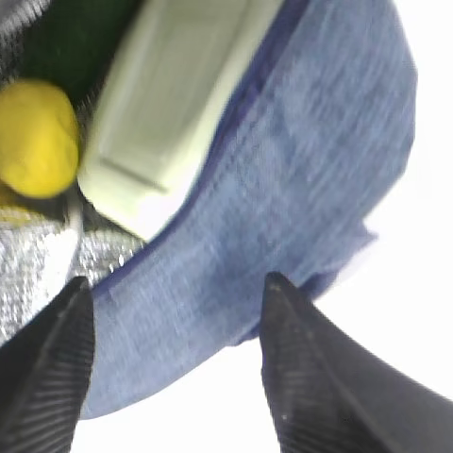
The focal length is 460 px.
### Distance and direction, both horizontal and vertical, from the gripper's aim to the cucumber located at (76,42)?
47mm to the left and 52mm up

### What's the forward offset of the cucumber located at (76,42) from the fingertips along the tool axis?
158mm

